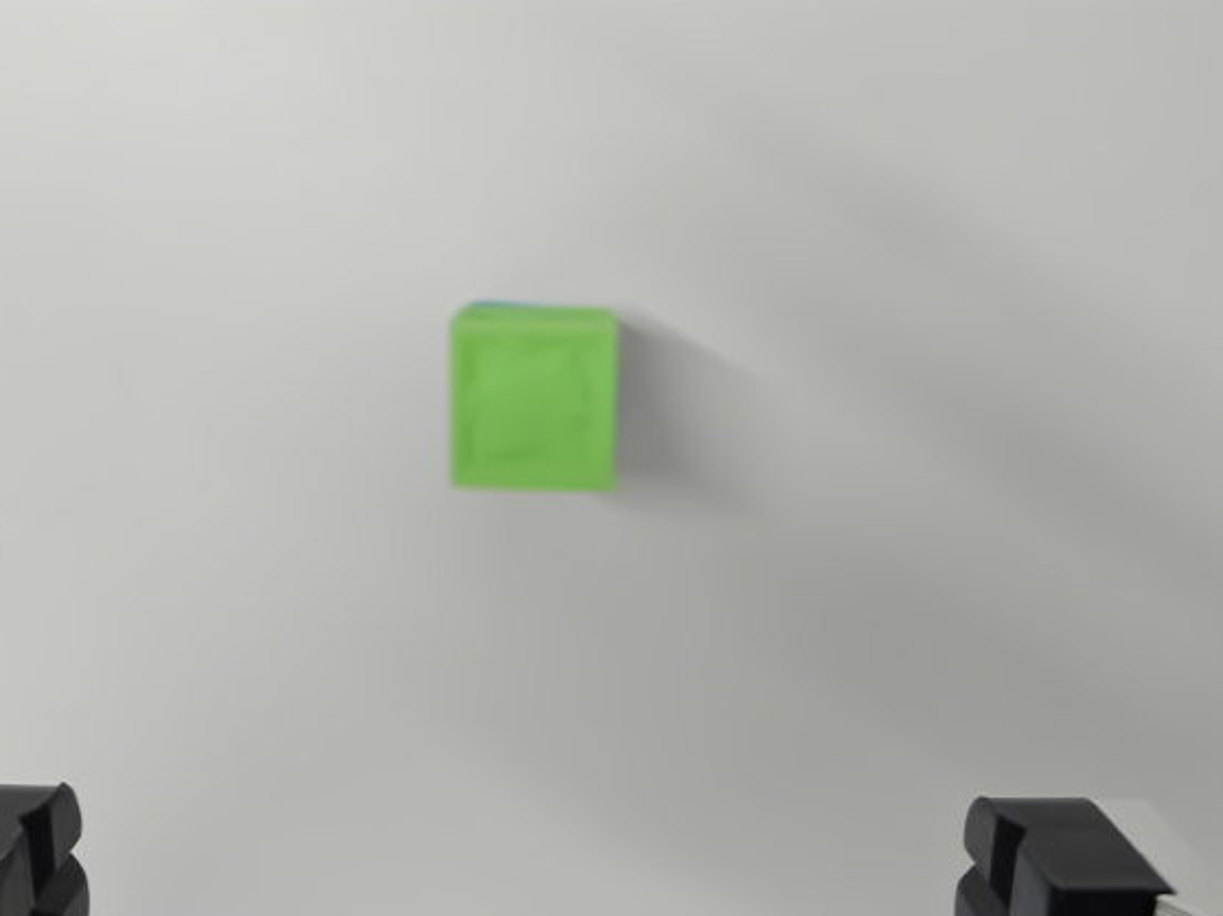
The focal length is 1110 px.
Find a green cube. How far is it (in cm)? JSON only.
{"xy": [531, 367], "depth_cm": 35.7}
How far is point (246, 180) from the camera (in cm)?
43.6
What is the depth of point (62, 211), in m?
0.439
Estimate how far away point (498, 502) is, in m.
0.471
